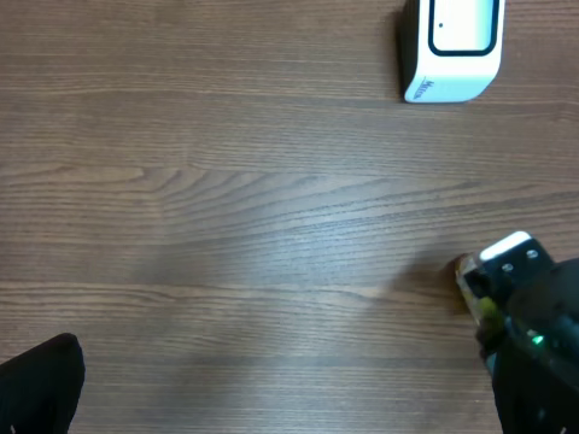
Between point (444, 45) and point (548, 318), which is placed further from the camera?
point (444, 45)

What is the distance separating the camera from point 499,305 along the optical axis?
29.2cm

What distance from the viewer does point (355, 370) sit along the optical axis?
404 mm

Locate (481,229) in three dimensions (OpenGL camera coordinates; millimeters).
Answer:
(215, -14, -439)

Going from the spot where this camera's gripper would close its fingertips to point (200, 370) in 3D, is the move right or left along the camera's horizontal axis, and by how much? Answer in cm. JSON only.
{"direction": "left", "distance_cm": 8.6}

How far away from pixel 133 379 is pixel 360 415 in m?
0.231

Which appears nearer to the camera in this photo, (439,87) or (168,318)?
(168,318)

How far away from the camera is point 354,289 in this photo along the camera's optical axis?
1.364 feet

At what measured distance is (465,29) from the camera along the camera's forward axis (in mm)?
393

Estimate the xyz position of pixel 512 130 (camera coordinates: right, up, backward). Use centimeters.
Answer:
(26.1, 10.1, -46.1)

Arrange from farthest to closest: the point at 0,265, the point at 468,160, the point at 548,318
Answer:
the point at 468,160
the point at 0,265
the point at 548,318

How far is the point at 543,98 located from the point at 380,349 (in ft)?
1.166

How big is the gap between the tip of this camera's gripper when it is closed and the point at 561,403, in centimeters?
5.7

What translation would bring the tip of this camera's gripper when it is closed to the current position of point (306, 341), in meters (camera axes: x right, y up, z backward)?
(0.021, -0.095, -0.308)

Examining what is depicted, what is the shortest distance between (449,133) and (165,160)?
320 millimetres

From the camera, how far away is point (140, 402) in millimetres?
380

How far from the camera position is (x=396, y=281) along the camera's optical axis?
16.58 inches

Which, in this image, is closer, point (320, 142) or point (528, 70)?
point (320, 142)

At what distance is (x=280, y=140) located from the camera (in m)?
0.432

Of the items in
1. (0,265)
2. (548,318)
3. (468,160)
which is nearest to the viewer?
(548,318)

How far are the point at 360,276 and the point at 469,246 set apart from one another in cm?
12.9

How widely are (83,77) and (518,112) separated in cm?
49.8

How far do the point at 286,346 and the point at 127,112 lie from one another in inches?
11.88

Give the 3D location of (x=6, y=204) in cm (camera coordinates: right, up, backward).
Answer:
(-29.2, 1.3, -39.5)

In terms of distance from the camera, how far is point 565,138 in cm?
46.6

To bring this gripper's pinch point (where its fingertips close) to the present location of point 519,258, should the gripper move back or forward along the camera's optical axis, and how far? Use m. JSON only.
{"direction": "forward", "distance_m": 0.204}

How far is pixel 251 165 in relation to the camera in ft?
1.395
